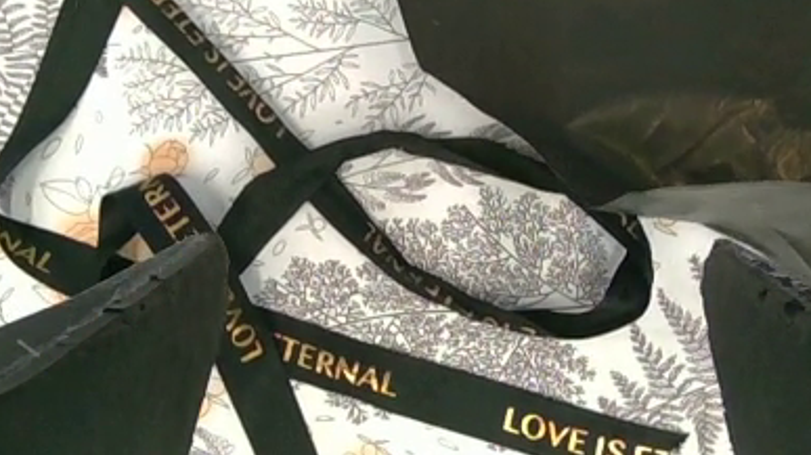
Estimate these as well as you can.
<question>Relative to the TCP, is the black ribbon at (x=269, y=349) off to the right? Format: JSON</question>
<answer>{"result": false}</answer>
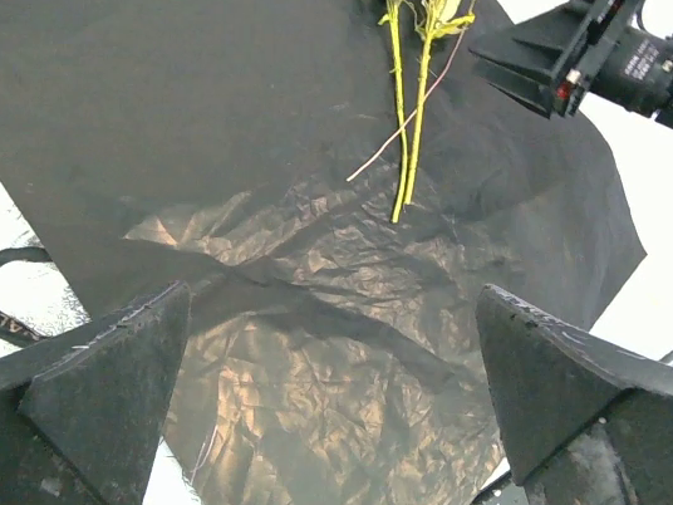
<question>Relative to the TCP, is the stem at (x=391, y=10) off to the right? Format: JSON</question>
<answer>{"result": true}</answer>
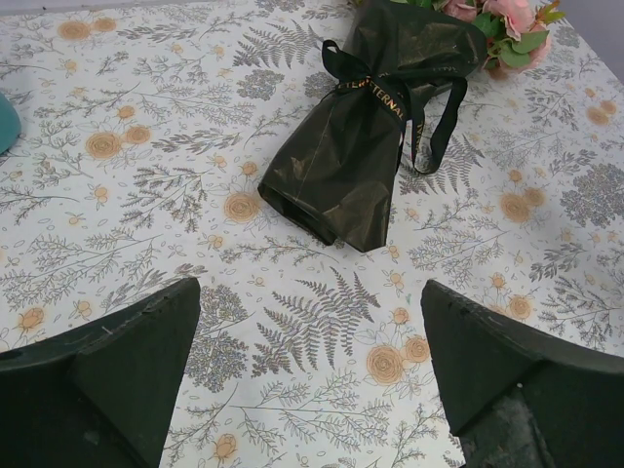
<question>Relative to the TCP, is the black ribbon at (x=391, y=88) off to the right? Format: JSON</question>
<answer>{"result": true}</answer>
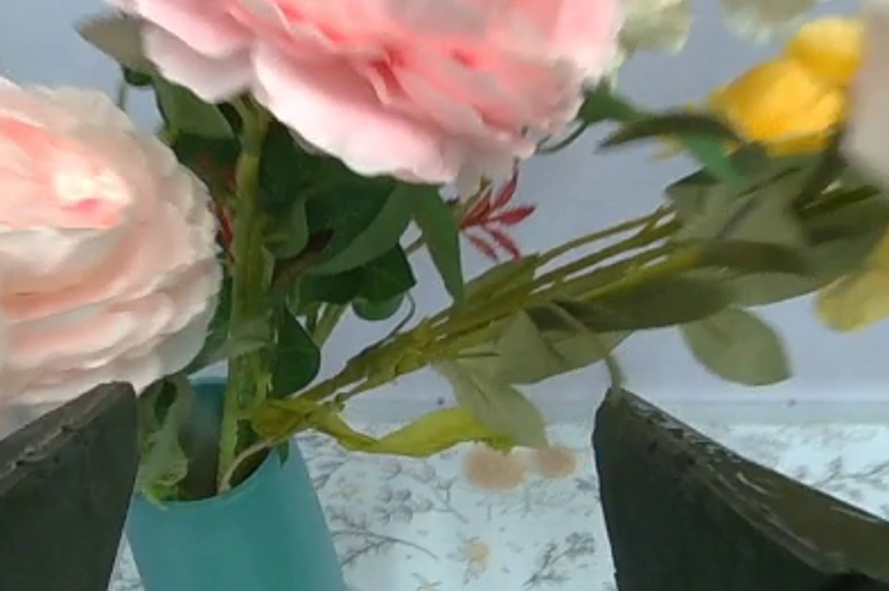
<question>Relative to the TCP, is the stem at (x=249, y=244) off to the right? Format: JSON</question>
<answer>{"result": false}</answer>
